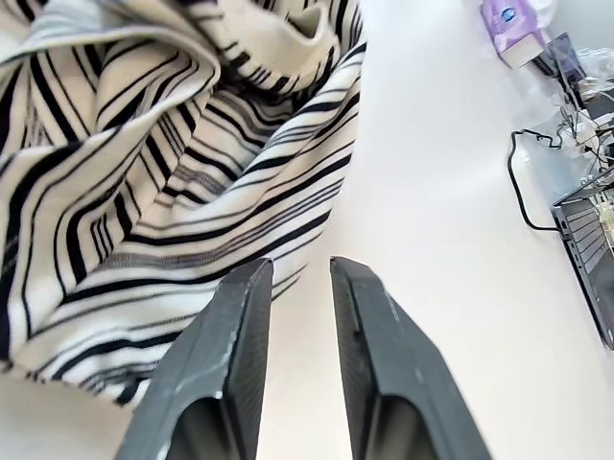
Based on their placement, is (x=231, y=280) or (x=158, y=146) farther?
(x=158, y=146)

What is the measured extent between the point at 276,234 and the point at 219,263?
3.0cm

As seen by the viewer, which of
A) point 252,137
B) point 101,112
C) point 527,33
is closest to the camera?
point 101,112

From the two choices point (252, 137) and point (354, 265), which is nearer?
point (354, 265)

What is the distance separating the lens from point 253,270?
83mm

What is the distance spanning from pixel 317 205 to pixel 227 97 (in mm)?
70

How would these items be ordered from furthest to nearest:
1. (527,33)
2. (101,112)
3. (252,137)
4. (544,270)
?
(527,33) → (544,270) → (252,137) → (101,112)

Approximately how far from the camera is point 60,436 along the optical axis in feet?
0.293

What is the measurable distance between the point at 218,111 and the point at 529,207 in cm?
42.5

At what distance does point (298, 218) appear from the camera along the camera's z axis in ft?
0.477

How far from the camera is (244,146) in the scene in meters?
0.150

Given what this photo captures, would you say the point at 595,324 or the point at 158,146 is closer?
the point at 158,146

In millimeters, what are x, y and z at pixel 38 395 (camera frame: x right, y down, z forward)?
(-83, 46, 89)

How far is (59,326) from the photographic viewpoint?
95 mm

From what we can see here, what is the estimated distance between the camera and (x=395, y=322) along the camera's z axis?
0.208 ft

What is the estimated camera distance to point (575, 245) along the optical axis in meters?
0.443

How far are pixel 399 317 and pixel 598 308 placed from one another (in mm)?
567

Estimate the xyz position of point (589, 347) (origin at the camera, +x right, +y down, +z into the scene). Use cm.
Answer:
(38.1, 13.6, 38.5)

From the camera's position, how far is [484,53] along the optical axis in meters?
0.468

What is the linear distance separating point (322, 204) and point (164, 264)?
0.079 m

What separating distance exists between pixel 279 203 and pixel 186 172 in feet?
0.144

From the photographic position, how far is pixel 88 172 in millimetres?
100

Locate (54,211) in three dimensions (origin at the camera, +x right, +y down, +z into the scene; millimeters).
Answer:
(-83, -12, 96)
